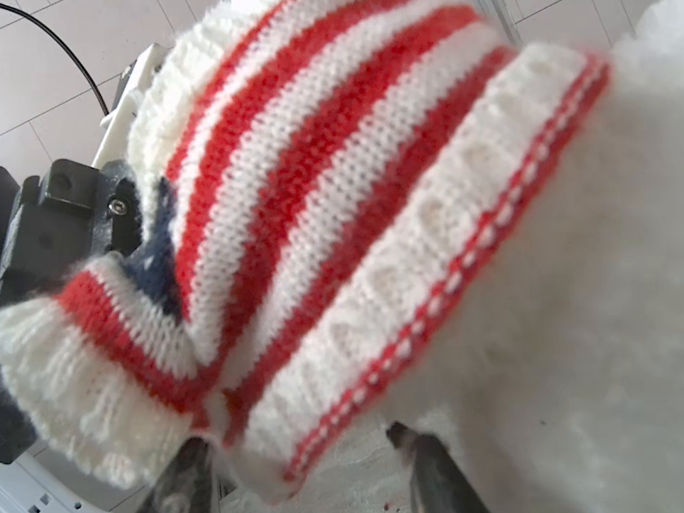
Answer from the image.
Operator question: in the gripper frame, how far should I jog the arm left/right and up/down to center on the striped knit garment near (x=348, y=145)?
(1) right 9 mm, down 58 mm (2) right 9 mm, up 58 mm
2
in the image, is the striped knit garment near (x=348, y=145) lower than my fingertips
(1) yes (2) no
2
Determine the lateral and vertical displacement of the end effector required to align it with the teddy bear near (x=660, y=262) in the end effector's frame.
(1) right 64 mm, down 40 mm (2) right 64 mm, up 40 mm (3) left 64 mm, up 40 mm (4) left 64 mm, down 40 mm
2
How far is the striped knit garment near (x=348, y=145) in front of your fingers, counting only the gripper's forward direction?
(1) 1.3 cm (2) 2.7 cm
1
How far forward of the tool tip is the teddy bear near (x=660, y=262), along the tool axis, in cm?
0.7 cm
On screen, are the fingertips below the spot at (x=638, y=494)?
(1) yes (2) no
2
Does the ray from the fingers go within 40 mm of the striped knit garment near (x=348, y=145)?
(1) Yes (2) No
2
